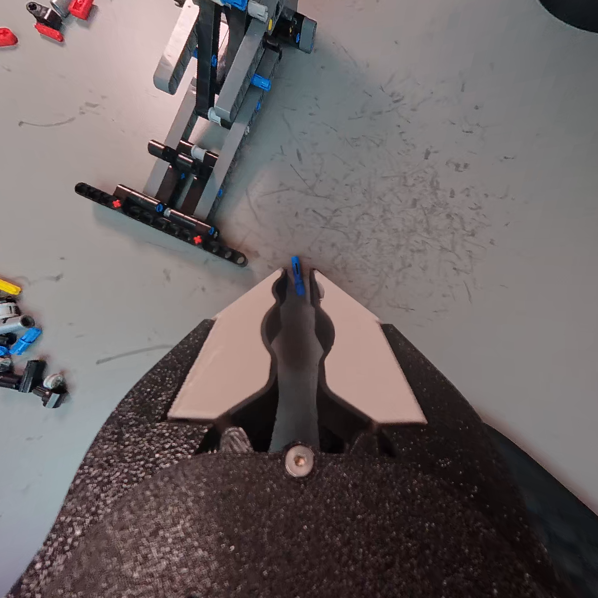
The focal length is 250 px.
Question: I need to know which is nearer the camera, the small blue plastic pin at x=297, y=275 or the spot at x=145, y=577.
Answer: Comparing how far the small blue plastic pin at x=297, y=275 and the spot at x=145, y=577 are from the camera, the nearer is the spot at x=145, y=577.

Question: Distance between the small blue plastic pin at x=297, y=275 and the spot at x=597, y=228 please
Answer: The actual distance between the small blue plastic pin at x=297, y=275 and the spot at x=597, y=228 is close to 207 mm.

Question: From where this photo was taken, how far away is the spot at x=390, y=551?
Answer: From the viewpoint of this photo, the spot at x=390, y=551 is 41 mm away.

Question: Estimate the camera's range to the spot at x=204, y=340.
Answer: The spot at x=204, y=340 has a depth from the camera of 87 mm.

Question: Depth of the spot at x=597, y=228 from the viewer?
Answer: The depth of the spot at x=597, y=228 is 170 mm.

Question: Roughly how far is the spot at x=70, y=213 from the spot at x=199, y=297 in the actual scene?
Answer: Straight-line distance, the spot at x=70, y=213 to the spot at x=199, y=297: 92 mm.

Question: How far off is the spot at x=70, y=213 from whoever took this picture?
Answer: From the viewpoint of this photo, the spot at x=70, y=213 is 150 mm away.

